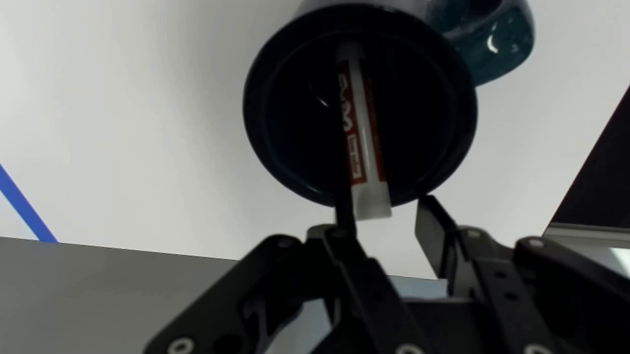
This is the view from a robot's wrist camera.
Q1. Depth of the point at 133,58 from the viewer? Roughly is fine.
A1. 25cm

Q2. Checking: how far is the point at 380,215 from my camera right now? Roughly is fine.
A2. 17cm

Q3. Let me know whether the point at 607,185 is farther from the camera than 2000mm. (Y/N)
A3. N

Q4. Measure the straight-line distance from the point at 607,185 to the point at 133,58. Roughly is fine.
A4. 141cm

